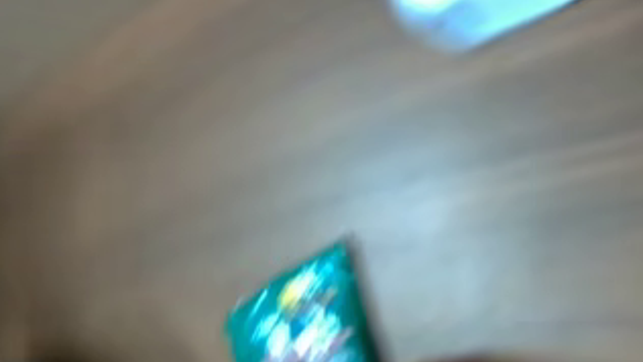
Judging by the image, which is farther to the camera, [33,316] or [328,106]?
[33,316]

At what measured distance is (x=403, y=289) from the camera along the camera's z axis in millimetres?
431

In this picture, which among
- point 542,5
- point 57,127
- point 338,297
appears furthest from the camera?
point 57,127

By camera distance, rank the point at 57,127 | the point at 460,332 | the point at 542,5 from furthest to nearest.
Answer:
the point at 57,127 > the point at 460,332 > the point at 542,5

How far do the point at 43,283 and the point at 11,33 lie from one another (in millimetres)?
277

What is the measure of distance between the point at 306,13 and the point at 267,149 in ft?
0.35

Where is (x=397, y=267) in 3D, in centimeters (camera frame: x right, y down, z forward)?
(5.2, 5.8, 43.5)

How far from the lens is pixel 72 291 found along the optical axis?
0.74m

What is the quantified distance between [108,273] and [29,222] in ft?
0.60

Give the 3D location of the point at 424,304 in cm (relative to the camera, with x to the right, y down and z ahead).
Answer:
(6.7, 8.0, 41.9)

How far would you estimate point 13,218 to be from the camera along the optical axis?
840 millimetres

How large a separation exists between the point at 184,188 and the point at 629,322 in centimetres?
40.1

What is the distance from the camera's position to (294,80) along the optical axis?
1.688 ft

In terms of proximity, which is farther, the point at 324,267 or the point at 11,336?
the point at 11,336

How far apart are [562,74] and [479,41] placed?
60mm

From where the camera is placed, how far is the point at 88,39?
0.71 metres

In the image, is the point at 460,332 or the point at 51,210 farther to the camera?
the point at 51,210

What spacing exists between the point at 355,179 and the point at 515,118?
5.04 inches

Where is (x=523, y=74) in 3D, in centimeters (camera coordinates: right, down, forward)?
(11.9, -6.2, 38.1)

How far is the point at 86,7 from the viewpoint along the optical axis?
2.136 feet

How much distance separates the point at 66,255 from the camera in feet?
2.45

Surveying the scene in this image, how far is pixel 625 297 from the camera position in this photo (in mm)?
331

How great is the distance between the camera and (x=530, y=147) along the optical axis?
0.38 meters
